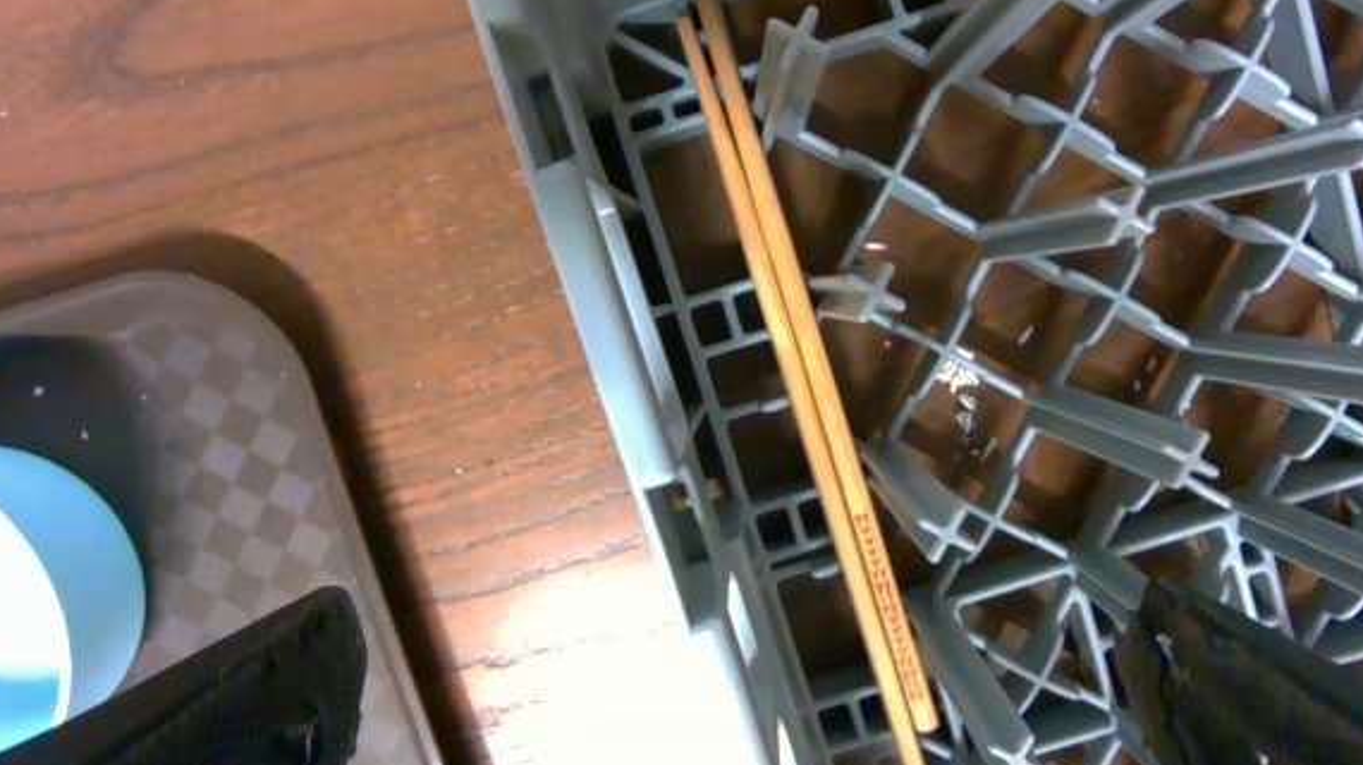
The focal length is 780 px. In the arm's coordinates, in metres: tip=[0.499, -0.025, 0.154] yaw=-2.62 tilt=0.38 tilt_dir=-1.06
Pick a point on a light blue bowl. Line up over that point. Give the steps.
Light blue bowl: pixel (56, 560)
Where the gripper would land: (731, 456)
Error right in the image ~ -0.192 m
Error up in the image ~ -0.028 m
Image right, in the arm's axes = (cos(yaw), sin(yaw)) = (cos(-2.62), sin(-2.62)) = (-0.867, -0.498)
Image up, in the arm's axes = (-sin(yaw), cos(yaw)) = (0.498, -0.867)
Move = error right * image right + error up * image up = -0.192 * (-0.867, -0.498) + (-0.028) * (0.498, -0.867) = (0.153, 0.120) m
Goal = tip + move = (0.499, -0.025) + (0.153, 0.120) = (0.652, 0.095) m
Distance to move = sqrt(0.153**2 + 0.120**2) = 0.194 m
Lined up before the move (within 0.02 m)? 0.194 >= 0.02, so no
